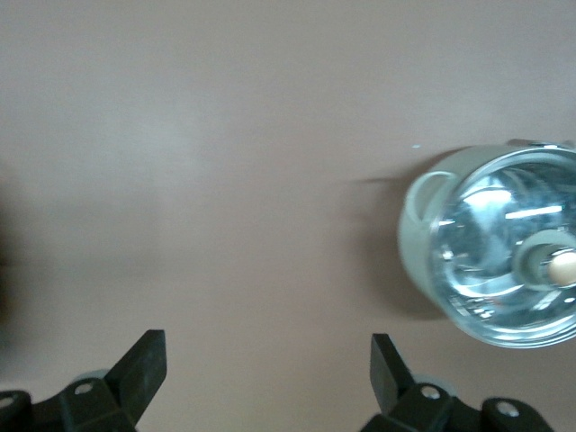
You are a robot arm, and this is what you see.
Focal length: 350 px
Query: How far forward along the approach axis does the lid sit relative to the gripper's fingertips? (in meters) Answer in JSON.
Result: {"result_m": 0.316}
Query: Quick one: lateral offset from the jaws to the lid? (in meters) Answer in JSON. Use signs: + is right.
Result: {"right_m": 0.303}
